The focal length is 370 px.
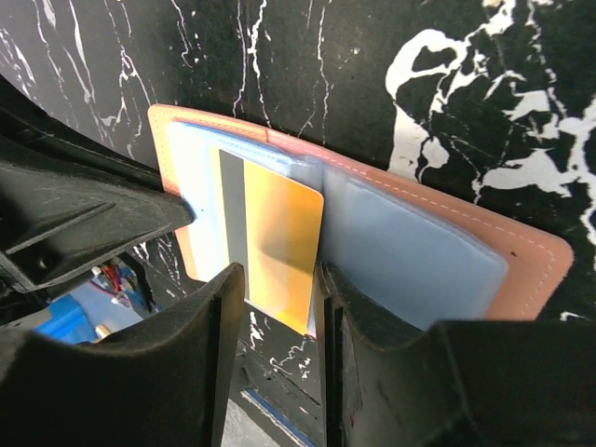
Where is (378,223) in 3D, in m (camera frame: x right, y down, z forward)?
(0.026, -0.001, 0.119)

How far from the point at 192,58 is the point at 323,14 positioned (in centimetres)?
6.7

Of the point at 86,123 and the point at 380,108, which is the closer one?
the point at 380,108

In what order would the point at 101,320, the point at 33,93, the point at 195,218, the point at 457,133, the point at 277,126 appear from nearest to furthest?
the point at 457,133 → the point at 277,126 → the point at 195,218 → the point at 33,93 → the point at 101,320

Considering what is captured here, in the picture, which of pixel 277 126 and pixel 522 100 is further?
pixel 277 126

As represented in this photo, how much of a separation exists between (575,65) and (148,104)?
6.90 inches

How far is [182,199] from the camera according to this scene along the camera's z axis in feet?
0.577

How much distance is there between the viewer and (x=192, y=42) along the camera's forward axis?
0.142 m

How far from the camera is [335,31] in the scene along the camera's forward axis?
103 mm

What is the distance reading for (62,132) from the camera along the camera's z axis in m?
0.169

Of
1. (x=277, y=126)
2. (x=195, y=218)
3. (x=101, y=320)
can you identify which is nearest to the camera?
(x=277, y=126)

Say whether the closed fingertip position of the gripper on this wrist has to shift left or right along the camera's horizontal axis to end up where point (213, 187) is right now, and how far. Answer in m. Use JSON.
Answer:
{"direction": "left", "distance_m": 0.029}

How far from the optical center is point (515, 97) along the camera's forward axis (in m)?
0.083

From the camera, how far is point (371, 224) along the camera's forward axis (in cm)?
12.2

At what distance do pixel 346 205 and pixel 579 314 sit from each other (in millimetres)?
73

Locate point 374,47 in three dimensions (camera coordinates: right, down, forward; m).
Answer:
(0.020, -0.048, 0.098)

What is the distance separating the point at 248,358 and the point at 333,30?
0.237 metres

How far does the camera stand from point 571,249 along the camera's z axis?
91 mm

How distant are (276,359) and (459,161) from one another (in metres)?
0.186

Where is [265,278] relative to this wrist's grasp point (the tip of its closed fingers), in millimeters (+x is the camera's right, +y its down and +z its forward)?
(-7, 8, 24)

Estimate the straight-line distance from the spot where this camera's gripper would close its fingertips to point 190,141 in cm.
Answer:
6.4

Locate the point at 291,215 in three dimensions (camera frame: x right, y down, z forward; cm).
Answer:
(-0.3, -0.4, 14.1)

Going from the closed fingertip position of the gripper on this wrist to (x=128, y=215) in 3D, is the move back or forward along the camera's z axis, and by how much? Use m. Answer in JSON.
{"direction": "forward", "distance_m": 0.019}

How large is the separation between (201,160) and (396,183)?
0.274 feet

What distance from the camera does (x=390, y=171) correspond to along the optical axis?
114 mm

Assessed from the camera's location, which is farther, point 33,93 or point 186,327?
point 33,93

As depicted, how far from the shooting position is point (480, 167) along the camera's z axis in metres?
0.096
